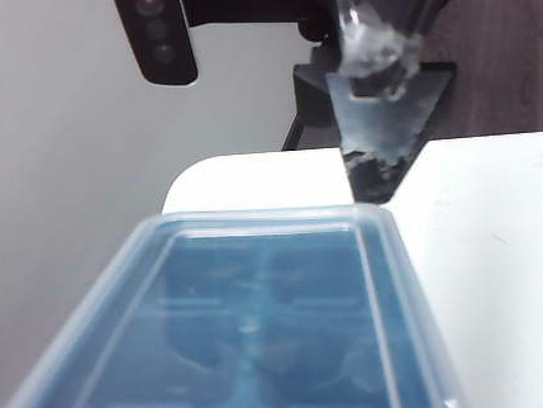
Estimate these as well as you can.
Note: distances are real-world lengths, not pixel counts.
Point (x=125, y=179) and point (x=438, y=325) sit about 75.4 cm from each other.
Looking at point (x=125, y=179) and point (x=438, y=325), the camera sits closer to point (x=438, y=325).
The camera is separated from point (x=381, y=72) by 15.1 cm.
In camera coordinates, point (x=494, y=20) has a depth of 191.8 cm.
